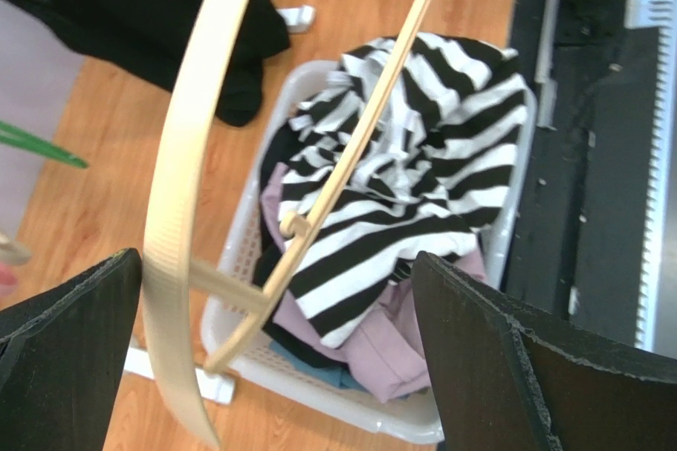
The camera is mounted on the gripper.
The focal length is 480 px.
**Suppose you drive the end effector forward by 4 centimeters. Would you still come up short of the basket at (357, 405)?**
Yep.

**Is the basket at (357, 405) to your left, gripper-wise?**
Nope.

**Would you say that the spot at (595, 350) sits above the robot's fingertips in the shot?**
Nope.

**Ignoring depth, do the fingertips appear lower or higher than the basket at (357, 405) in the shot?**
Higher.

